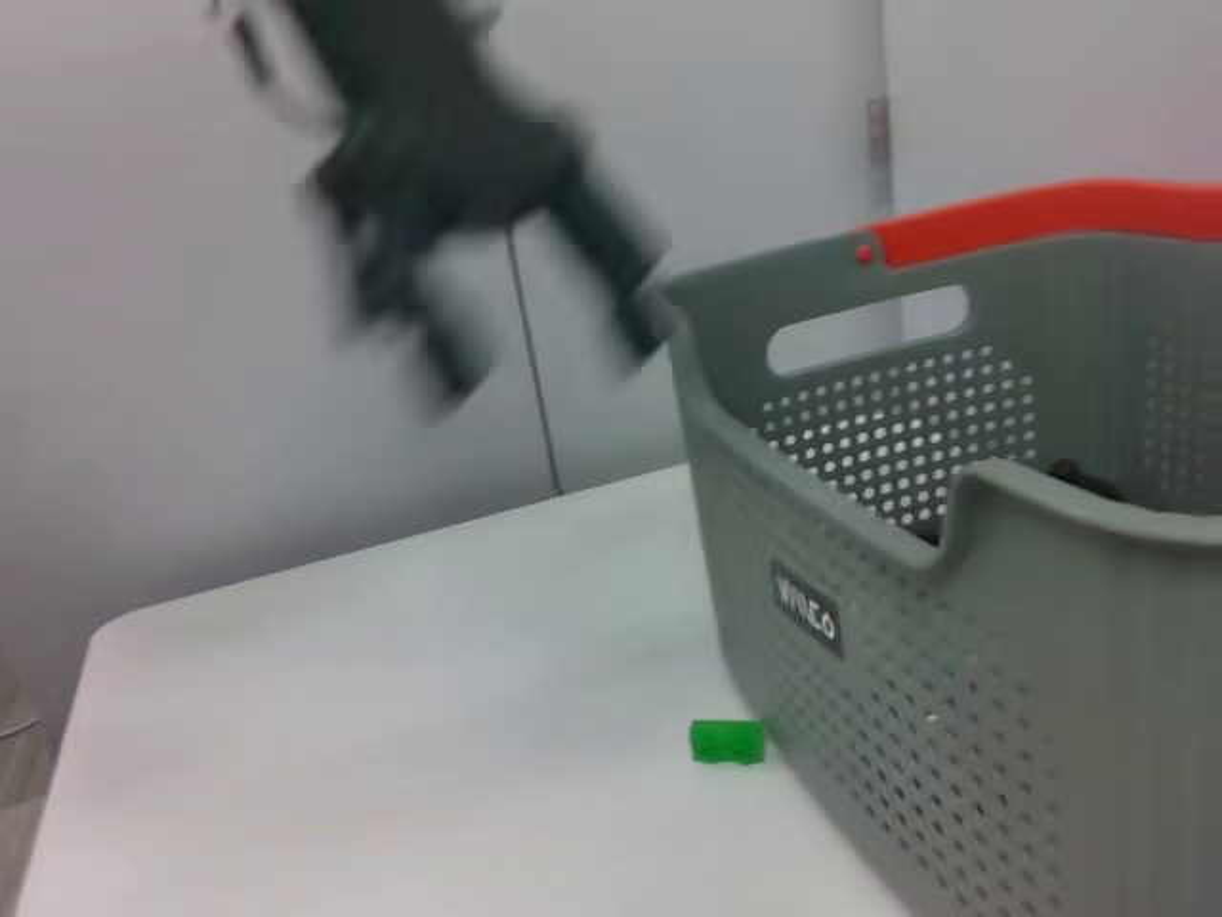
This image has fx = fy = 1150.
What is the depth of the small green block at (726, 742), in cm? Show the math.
True size ≈ 3.1 cm
Edges: (692, 742), (764, 742)
Size in pixels = 764 - 692 = 72 px
Distance = focal length * true size / size in pixels = 1150 * 3.1 / 72 = 49.5 cm
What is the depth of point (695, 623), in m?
0.61
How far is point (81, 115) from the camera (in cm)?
68.6
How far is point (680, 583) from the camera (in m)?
0.66
